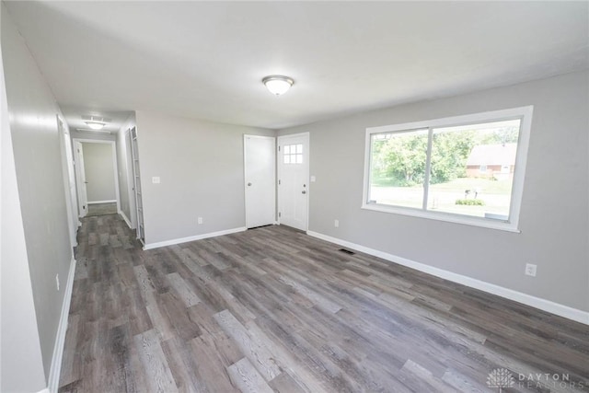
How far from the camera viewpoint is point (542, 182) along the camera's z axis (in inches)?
90.8

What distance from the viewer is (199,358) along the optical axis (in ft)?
5.67

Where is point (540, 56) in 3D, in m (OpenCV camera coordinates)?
(1.98, -1.13, 1.84)

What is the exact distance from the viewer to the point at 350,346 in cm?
187

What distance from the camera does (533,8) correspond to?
133cm

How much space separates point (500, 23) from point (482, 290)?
269 centimetres

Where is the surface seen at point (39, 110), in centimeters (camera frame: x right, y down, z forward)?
(-224, -75, 200)

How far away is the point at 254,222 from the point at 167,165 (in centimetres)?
218

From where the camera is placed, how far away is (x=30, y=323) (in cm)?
129

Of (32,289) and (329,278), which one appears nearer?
(32,289)

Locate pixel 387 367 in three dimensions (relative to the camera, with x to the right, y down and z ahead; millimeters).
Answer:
(680, 1245, 1665)

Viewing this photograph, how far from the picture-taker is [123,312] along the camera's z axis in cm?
225

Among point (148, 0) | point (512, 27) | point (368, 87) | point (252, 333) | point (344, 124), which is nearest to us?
point (148, 0)

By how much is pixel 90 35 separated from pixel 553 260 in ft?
14.5

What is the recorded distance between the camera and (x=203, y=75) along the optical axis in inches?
89.4

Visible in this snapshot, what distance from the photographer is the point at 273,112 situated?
12.3 ft

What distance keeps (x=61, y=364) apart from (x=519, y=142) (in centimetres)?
451

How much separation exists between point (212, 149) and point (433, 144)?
3.80 metres

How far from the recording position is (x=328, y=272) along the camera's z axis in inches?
124

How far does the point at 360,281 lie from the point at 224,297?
1.66 m

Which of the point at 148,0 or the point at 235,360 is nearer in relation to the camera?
the point at 148,0

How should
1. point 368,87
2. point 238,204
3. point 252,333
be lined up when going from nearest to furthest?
point 252,333 < point 368,87 < point 238,204
